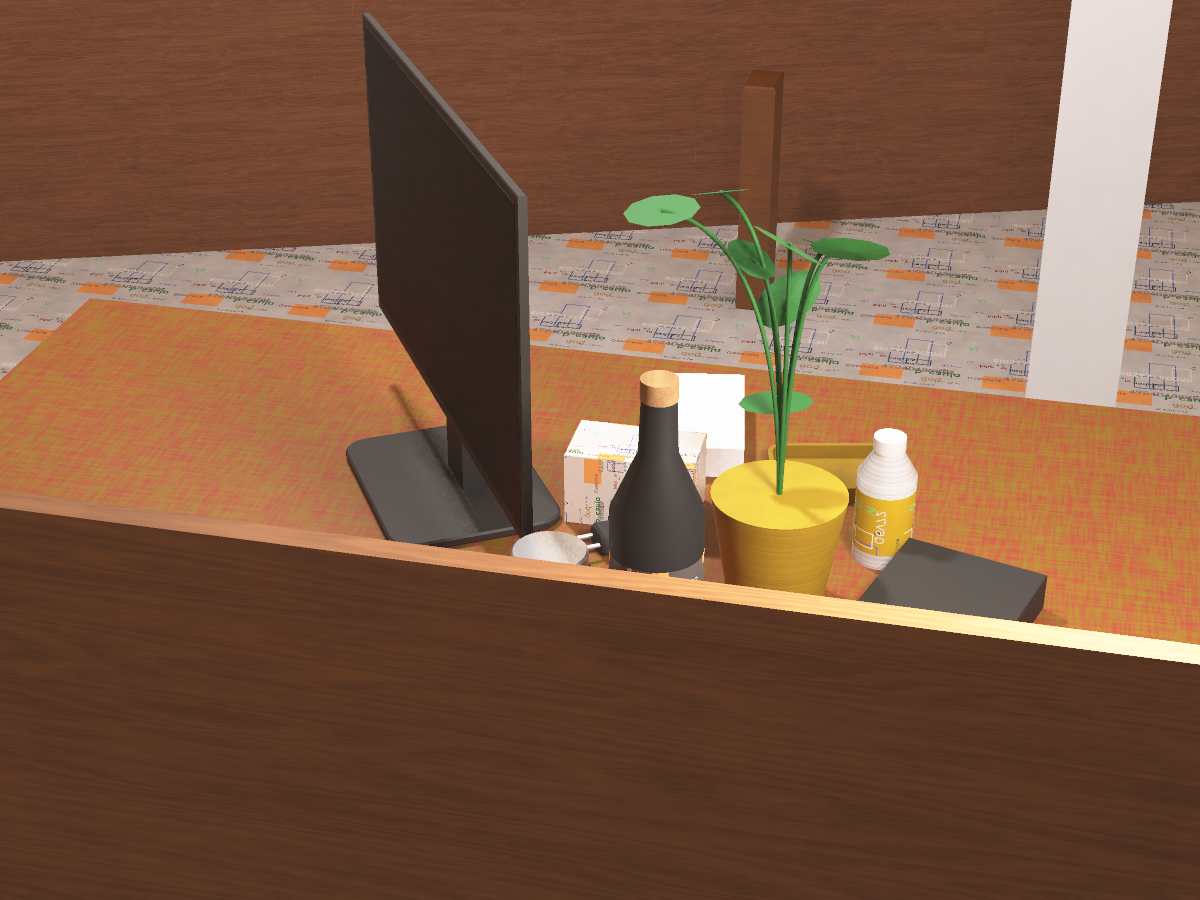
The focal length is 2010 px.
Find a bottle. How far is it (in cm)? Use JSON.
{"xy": [884, 501], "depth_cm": 181.8}
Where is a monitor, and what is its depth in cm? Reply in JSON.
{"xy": [449, 319], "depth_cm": 185.7}
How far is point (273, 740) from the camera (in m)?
1.326
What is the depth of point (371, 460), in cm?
201.2
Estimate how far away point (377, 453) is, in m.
2.025
